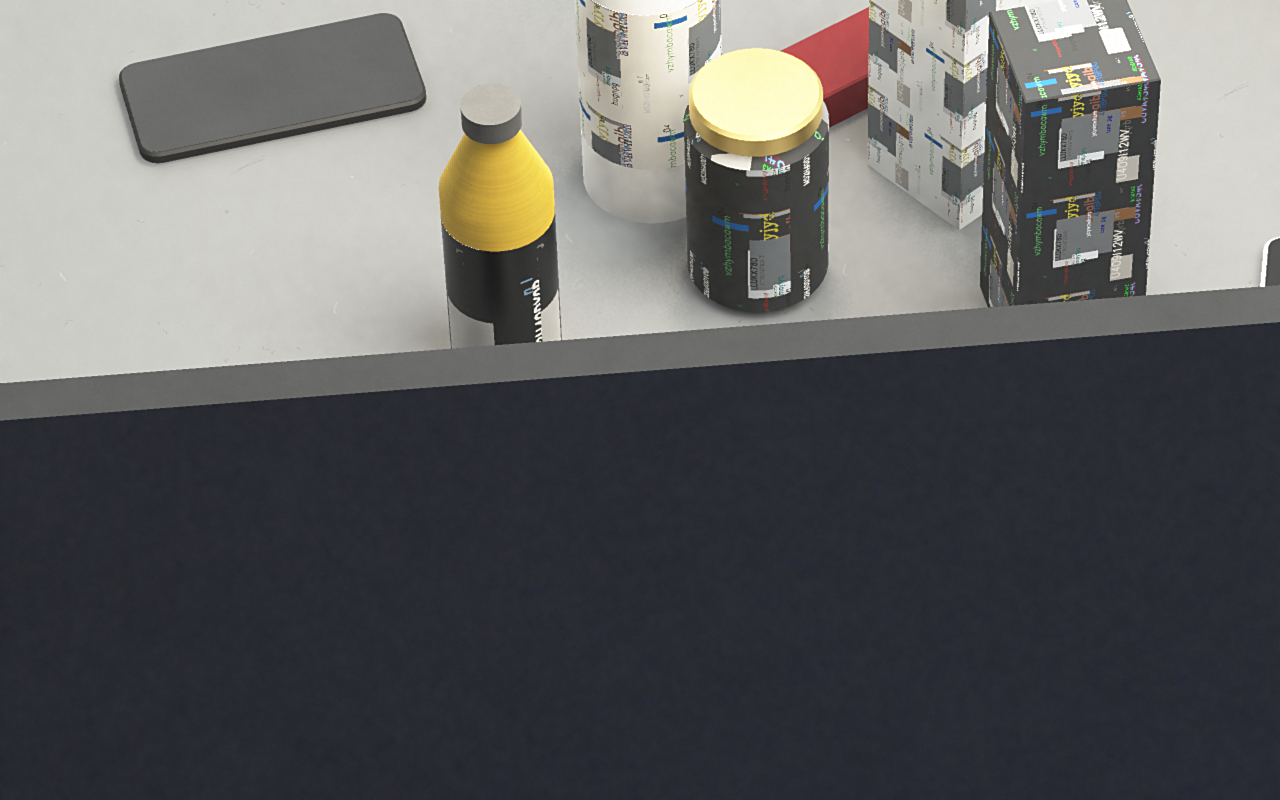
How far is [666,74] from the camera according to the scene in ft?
8.37

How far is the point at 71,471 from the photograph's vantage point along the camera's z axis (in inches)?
75.83

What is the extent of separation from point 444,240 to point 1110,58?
0.35m

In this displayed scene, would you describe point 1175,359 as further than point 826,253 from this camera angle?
No

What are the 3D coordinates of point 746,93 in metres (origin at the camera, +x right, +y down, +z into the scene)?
(0.054, -0.156, 2.507)

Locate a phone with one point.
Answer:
(271, 87)

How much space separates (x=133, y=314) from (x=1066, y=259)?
495 millimetres

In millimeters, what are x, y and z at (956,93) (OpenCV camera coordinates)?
(164, -159, 2549)

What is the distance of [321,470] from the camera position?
193.7 centimetres

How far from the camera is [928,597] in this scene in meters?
2.02

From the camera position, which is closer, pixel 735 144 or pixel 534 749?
pixel 534 749

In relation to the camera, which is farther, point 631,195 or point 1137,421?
point 631,195

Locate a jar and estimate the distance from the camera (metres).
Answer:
(757, 180), 2.502 metres

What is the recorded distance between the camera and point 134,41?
8.980 ft

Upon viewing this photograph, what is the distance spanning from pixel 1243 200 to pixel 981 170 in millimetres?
146

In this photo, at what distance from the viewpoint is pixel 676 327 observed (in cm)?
257.4

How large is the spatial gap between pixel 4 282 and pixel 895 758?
71.3 centimetres

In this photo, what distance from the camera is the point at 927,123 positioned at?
2.59 meters

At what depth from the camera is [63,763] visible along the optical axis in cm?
205.5
